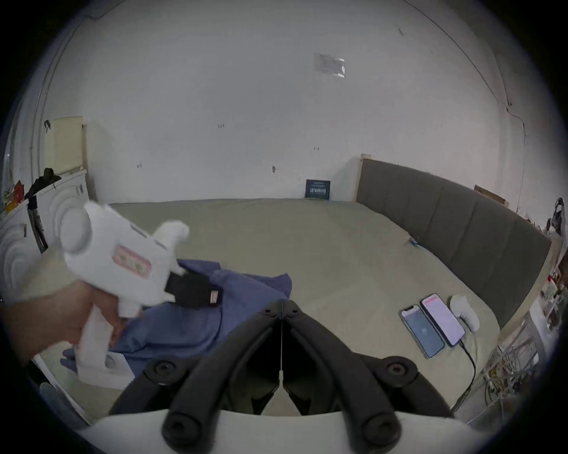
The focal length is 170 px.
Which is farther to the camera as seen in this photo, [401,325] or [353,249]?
[353,249]

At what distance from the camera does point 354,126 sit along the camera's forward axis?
963 mm

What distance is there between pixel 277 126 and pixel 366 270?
0.932m

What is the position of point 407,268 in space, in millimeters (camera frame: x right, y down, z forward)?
(390, 131, 426)

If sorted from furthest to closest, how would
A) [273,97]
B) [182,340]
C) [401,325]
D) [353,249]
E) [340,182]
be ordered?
1. [340,182]
2. [273,97]
3. [353,249]
4. [401,325]
5. [182,340]

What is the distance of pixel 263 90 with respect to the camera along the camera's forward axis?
79.8 cm

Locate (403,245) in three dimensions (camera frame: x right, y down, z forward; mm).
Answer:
(457, 68, 534)

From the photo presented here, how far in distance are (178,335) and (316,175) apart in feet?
3.637

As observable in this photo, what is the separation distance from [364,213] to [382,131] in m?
0.742

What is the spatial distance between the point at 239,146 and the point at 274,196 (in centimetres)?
40.5

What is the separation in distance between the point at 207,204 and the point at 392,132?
1.433 meters

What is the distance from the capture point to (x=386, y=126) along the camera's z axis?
3.195 feet

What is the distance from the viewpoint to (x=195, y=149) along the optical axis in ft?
2.938

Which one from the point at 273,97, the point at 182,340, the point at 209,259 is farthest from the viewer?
the point at 273,97

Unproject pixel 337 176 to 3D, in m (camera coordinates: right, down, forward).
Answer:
(0.378, -0.359, 1.112)

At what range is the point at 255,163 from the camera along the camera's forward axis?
100.2 cm

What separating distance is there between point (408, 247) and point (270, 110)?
102.6 centimetres

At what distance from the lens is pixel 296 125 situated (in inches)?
36.57

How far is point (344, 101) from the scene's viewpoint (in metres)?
0.877

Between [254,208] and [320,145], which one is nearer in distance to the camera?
[254,208]

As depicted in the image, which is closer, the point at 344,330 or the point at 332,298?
the point at 344,330

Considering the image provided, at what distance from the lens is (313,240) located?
585mm

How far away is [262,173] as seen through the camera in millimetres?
1036
